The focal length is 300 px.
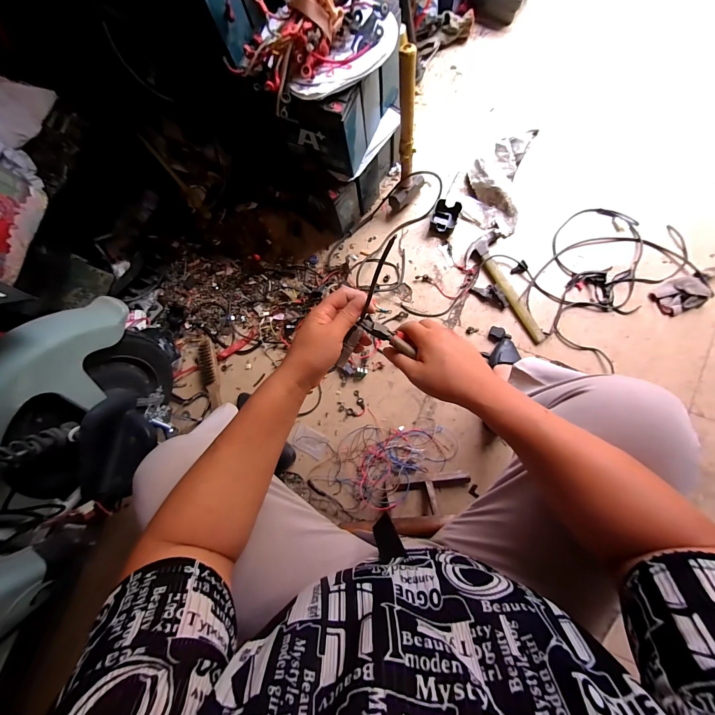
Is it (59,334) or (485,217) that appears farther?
(485,217)

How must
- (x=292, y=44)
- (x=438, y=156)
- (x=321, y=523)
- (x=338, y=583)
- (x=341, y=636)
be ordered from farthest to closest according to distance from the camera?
(x=438, y=156)
(x=292, y=44)
(x=321, y=523)
(x=338, y=583)
(x=341, y=636)

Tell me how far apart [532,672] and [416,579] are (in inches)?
3.96

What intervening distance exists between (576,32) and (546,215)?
60.3 cm

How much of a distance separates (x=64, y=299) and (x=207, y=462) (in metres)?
0.798

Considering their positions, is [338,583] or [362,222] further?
[362,222]

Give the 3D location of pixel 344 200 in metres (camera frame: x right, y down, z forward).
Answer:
(-0.033, -0.389, 0.745)

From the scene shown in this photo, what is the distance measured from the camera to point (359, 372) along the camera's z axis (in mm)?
815

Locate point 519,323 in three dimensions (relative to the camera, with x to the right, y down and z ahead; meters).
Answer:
(0.432, -0.091, 0.799)

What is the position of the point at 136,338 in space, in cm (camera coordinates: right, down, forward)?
(-48.5, -4.1, 65.9)

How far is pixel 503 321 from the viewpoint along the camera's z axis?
806mm

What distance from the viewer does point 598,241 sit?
2.664ft

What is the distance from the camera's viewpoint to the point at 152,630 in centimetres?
20.2

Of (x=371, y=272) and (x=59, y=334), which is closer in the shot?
(x=59, y=334)

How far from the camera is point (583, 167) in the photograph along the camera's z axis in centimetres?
82.9

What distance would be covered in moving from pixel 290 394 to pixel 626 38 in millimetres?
1418

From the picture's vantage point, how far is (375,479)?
78.5 cm

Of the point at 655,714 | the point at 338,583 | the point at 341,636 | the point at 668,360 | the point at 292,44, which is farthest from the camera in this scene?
the point at 668,360

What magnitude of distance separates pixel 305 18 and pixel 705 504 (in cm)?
129.8

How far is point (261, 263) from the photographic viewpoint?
2.917 feet

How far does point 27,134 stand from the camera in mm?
723

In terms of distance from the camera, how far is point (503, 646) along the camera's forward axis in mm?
213

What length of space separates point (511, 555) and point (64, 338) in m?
0.776
